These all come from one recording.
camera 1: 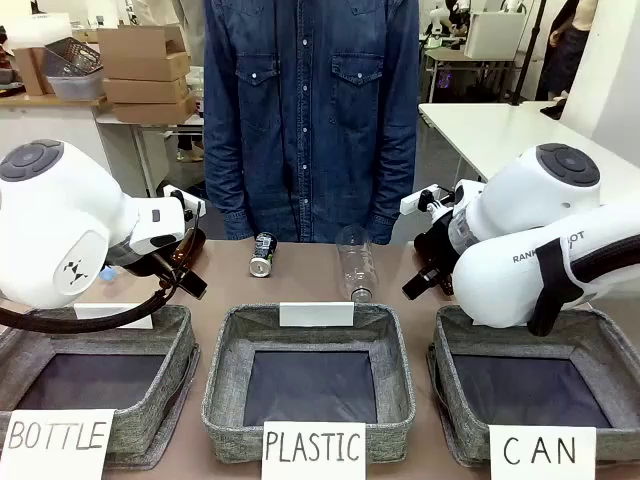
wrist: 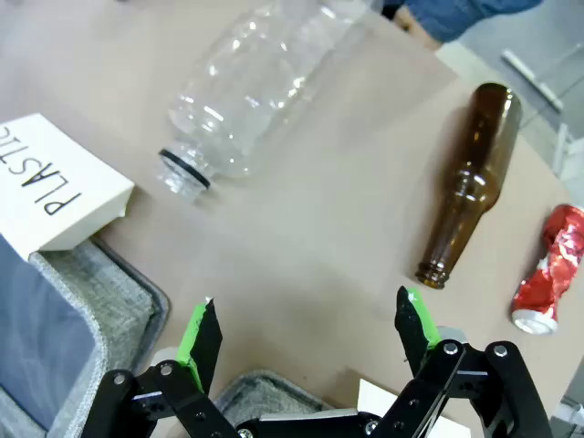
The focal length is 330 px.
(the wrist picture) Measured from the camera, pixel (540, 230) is 0.251 meters away.
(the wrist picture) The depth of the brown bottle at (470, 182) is 0.223 meters.
